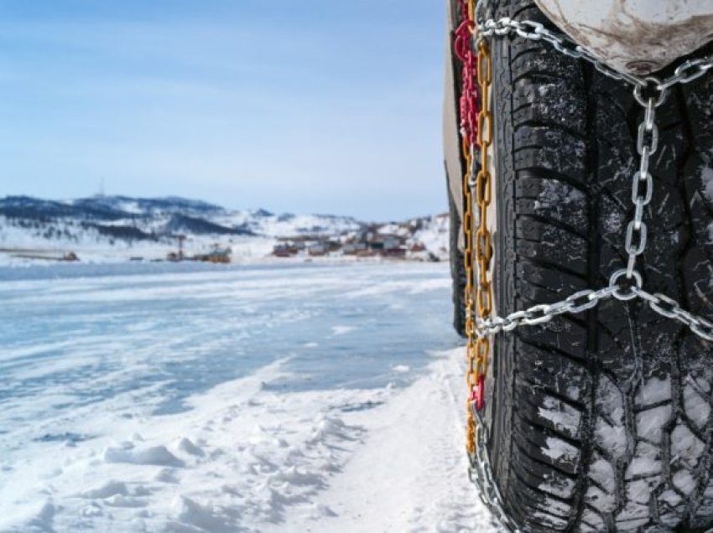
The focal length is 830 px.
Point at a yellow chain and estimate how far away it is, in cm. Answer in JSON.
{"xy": [482, 244], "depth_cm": 84.2}
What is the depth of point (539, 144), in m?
0.828
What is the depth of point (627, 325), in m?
0.828
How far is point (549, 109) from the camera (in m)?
0.828
